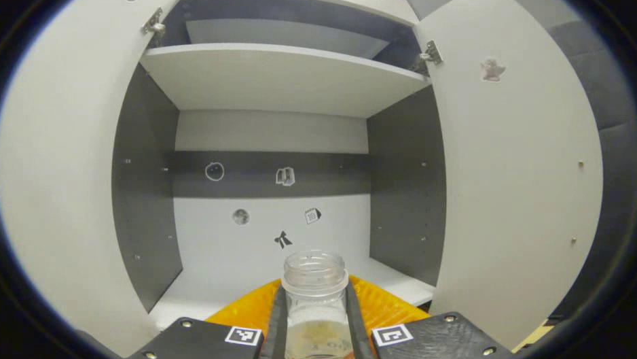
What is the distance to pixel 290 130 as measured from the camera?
1.731 feet

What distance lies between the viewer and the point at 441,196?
0.341 metres

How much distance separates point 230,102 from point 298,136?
0.193 metres

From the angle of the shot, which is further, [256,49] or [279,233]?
[279,233]

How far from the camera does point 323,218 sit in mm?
550

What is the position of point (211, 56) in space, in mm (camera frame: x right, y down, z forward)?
(-160, -204, 245)

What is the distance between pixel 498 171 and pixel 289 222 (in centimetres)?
45.6

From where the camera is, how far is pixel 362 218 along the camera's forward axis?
58.4 cm

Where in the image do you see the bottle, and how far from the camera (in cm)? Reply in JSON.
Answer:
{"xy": [317, 319], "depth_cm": 9.8}

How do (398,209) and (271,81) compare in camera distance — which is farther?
(398,209)

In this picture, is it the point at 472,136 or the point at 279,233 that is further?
the point at 279,233

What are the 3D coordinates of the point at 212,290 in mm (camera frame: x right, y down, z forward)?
(-219, 269, 363)

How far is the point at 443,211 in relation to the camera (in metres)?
0.336

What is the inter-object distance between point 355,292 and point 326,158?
1.521 feet

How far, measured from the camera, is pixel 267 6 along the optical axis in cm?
27.7

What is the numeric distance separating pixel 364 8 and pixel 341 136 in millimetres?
372

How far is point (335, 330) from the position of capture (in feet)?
0.302

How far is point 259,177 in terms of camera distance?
1.649ft
